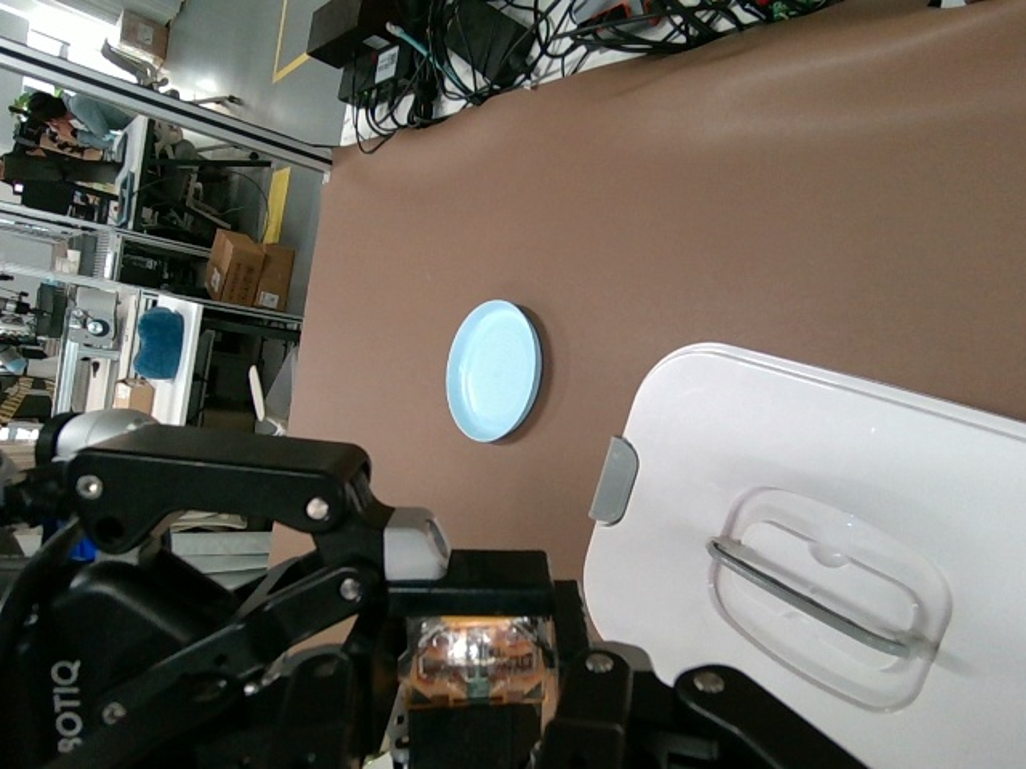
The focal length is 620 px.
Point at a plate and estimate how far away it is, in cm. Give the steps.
Pixel: (492, 372)
Edges: (493, 300), (493, 439)
Span in pixels = 439 - 300 = 139 px
True span ≈ 18.3 cm
Depth = focal length * true span / span in pixels = 620 * 18.3 / 139 = 81.6 cm
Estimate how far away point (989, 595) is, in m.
0.29
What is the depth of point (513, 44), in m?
0.89
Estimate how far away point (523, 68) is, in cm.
86.8
